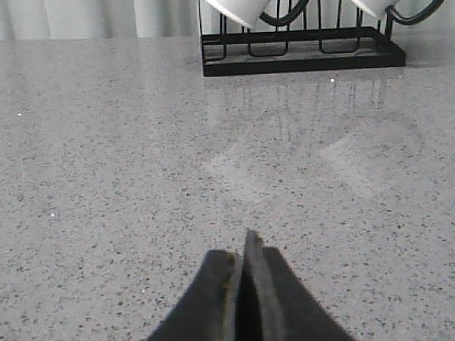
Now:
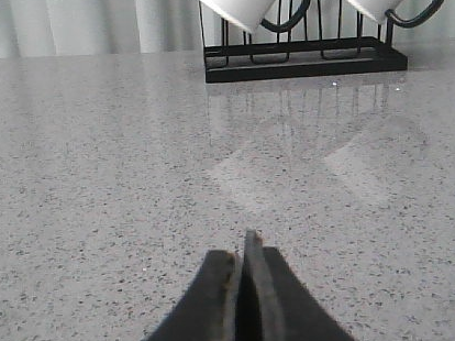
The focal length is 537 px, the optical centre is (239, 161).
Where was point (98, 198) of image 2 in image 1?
[96, 209]
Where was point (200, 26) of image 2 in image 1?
[198, 12]
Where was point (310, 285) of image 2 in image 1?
hidden
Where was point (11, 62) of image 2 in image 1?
[6, 45]
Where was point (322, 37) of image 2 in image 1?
[321, 27]
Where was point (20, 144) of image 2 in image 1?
[17, 144]
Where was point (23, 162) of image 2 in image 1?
[21, 164]
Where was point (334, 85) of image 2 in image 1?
[332, 82]
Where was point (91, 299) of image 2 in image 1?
[91, 323]
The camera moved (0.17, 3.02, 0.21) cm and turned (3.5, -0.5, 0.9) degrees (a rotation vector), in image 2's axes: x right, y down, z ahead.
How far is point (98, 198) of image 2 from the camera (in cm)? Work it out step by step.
Match in image 1: (96, 209)
Lens distortion: small
Corrected for the turn = (96, 209) rotated by (-3.5, 0.5, -0.9) degrees = (101, 244)
Parallax in y = 244 - 198 = 46 px
Pixels from centre = 244 - 161 = 83 px
Depth = (focal length * move down - pixels from centre * move ahead) / parallax = (537 * 3.02 - 83 * 0.21) / 46 = (1621.74 - 17.43) / 46 = 1604.31 / 46 = 34.9 cm
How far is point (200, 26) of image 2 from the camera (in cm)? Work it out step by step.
Match in image 1: (198, 12)
Lens distortion: small
Corrected for the turn = (198, 12) rotated by (-3.5, 0.5, -0.9) degrees = (201, 47)
Parallax in y = 47 - 26 = 21 px
Pixels from centre = 47 - 161 = -114 px
Depth = (focal length * move down - pixels from centre * move ahead) / parallax = (537 * 3.02 - (-114) * 0.21) / 21 = (1621.74 - (-23.94)) / 21 = 1645.68 / 21 = 78.4 cm
